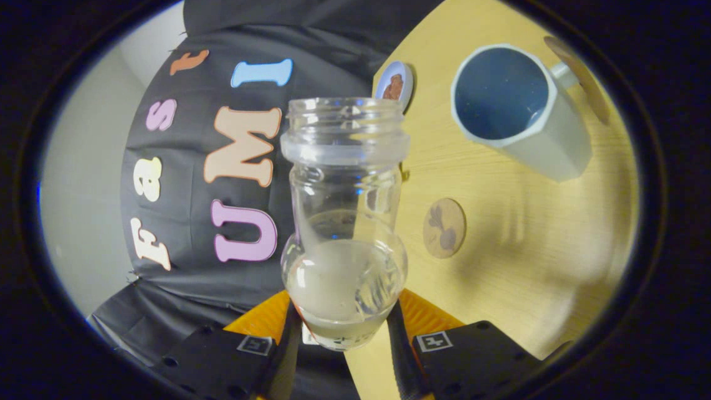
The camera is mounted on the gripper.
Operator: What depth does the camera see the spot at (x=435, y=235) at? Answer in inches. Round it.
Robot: 11 in.
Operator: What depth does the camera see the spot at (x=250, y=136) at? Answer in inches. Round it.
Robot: 29 in.
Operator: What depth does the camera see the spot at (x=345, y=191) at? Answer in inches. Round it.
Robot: 3 in.
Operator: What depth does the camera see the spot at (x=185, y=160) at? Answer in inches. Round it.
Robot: 26 in.
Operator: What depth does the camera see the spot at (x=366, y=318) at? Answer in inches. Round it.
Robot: 3 in.
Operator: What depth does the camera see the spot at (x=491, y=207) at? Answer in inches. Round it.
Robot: 7 in.
